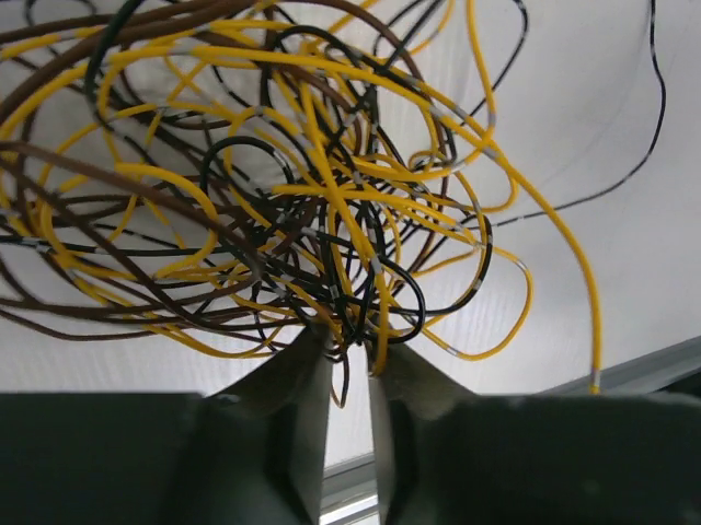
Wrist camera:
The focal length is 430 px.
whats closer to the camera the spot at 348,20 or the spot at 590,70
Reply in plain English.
The spot at 348,20 is nearer.
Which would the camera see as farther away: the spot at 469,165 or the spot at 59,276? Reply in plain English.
Farther: the spot at 469,165
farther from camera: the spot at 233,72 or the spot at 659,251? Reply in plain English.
The spot at 659,251, it's more distant.
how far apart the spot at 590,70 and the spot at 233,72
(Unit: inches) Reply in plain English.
About 6.0 inches, straight-line.
